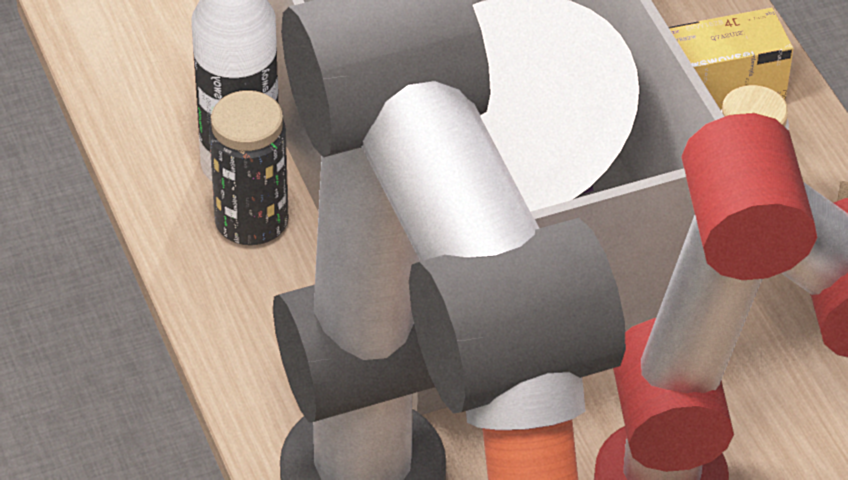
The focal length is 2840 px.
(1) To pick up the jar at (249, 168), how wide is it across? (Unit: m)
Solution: Approx. 0.07 metres.
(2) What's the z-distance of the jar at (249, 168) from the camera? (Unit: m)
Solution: Approx. 2.55 metres.
